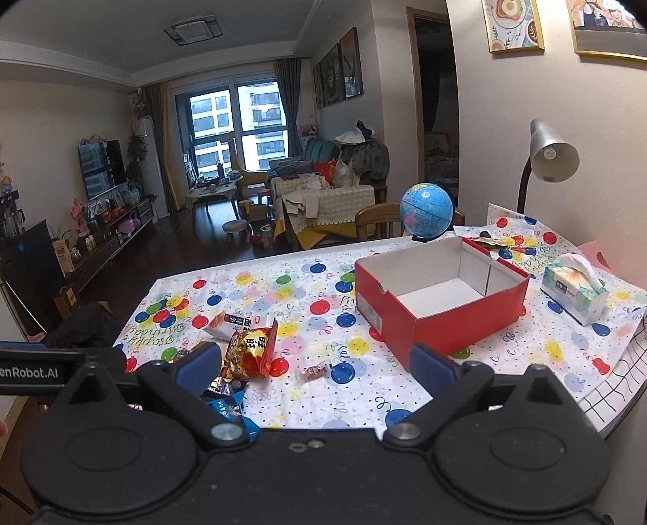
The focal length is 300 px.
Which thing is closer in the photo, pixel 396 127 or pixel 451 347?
pixel 451 347

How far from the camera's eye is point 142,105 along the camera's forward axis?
363.3cm

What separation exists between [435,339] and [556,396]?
38.4cm

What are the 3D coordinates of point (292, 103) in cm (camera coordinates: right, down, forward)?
(-40.6, -279.4, 430.7)

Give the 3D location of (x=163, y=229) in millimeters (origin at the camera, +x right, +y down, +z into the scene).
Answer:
(-2114, -632, 3748)

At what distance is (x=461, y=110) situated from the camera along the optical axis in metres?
1.18

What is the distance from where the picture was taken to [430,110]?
14.613 ft

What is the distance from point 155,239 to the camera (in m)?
3.43

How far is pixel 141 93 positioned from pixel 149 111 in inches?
14.24

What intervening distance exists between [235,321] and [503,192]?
115.9 cm

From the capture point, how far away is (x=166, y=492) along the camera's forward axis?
36 mm

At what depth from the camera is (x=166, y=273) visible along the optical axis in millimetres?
2551

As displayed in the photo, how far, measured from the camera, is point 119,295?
2215 millimetres

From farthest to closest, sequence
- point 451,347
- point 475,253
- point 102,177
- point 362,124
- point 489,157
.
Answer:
1. point 102,177
2. point 362,124
3. point 489,157
4. point 475,253
5. point 451,347

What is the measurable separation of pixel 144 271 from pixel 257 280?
2.39m

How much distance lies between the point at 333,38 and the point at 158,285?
3277 mm

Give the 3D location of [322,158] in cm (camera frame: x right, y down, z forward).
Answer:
(5.2, -140.4, 342.7)

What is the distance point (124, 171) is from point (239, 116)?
204.9 cm

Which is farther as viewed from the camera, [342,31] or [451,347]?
[342,31]

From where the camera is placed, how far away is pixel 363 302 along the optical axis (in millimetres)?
565

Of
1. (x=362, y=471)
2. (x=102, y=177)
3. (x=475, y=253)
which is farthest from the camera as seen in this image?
(x=102, y=177)

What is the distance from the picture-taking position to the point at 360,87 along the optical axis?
7.704 ft

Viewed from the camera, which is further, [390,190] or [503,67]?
[390,190]
